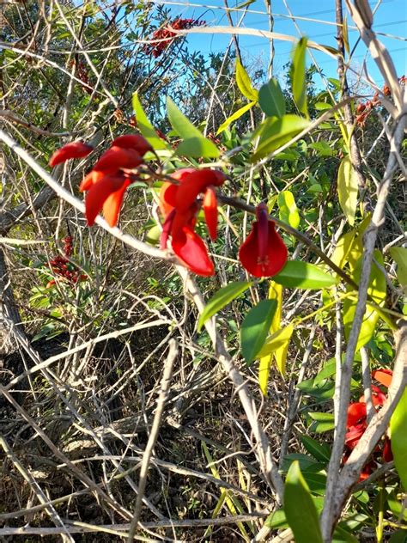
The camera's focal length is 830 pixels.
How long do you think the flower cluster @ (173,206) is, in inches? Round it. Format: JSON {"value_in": 6}
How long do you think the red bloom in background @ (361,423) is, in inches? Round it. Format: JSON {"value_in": 4}
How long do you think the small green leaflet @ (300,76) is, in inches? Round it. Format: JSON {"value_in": 2}
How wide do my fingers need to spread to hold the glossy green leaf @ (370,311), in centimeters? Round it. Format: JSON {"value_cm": 3}
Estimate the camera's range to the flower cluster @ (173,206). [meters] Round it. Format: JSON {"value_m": 0.56}
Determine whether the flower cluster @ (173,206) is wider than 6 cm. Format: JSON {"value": true}
